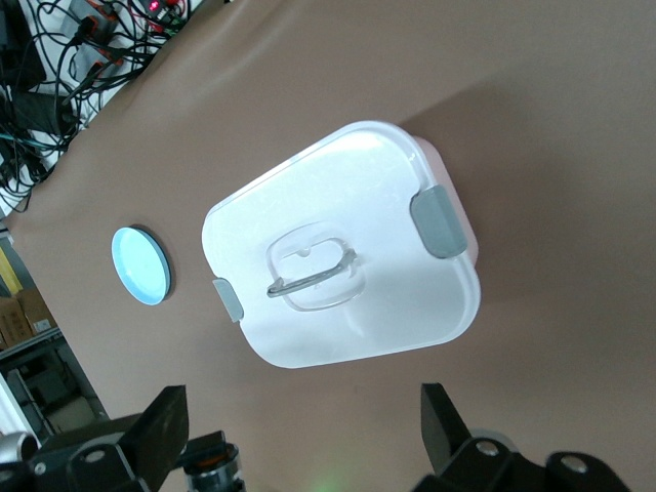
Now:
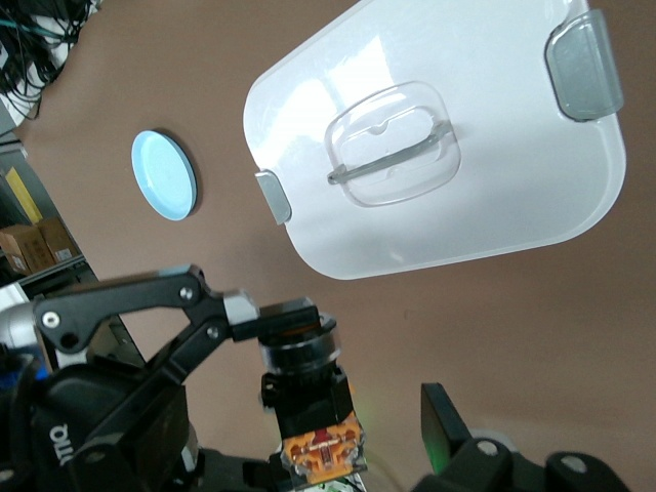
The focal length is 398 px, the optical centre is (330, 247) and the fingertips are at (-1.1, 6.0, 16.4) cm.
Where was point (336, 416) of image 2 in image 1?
out of view
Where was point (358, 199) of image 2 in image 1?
[294, 303]
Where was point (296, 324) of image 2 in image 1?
[210, 456]
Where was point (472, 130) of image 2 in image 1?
[370, 258]
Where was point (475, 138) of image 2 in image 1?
[373, 264]
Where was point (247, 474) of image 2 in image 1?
out of view
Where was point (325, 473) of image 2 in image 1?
out of view
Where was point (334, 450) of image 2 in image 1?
out of view
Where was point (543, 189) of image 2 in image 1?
[424, 304]
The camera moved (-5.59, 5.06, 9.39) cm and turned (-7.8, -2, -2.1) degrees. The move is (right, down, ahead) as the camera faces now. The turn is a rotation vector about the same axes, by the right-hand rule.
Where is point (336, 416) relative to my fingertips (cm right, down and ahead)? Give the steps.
Same point in image 1: out of view, so can't triangulate
Depth ~ 15.6 cm
Right of the camera = (x - centre x) * depth / focal length = (336 - 330) * 15.6 / 398 = 0.2 cm
Down from the camera = (y - centre y) * depth / focal length = (416 - 247) * 15.6 / 398 = 6.6 cm
From the fingertips = (right, down, depth) - fingertips = (0.2, 6.6, 15.6) - (-1.1, 6.0, 16.4) = (1.3, 0.6, -0.8) cm
Between the fingers? yes
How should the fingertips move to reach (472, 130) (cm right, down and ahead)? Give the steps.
Same point in image 1: (370, 258)
Lens distortion: small
Without the rotation = (370, 258) rotated by (7.8, 2, 2.1) degrees = (385, 205)
Shift in x = 385 - 472 = -87 px
Pixels from centre = 385 - 330 = 55 px
Depth = (focal length * move right - pixels from centre * move ahead) / shift = (398 * (-5.59) - 55 * 9.39) / (-87) = (-2224.82 - 516.45) / (-87) = -2741.27 / (-87) = 31.5 cm
Right of the camera = (x - centre x) * depth / focal length = (472 - 330) * 31.5 / 398 = 11.2 cm
Down from the camera = (y - centre y) * depth / focal length = (130 - 247) * 31.5 / 398 = -9.3 cm
From the fingertips = (right, down, depth) - fingertips = (11.2, -9.3, 31.5) - (-1.1, 6.0, 16.4) = (12.3, -15.3, 15.1) cm
Between the fingers? no
